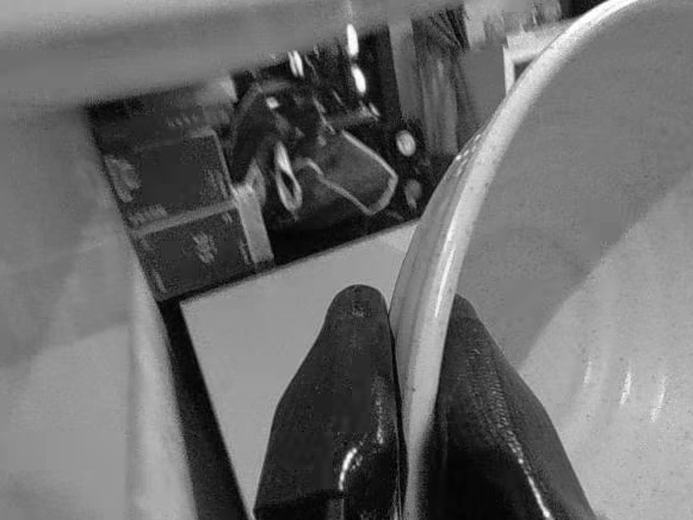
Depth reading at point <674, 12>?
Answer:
3.4 inches
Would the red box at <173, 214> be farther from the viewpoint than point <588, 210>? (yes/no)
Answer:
yes
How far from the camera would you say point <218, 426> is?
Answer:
17.4 inches
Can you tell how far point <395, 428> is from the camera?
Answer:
2.4 inches
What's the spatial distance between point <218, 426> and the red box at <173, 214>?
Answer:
14.8 inches
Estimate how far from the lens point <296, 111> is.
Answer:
33.9 inches
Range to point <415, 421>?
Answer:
2.6 inches
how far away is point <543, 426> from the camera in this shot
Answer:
2.4 inches
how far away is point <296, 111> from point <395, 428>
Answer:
33.6 inches
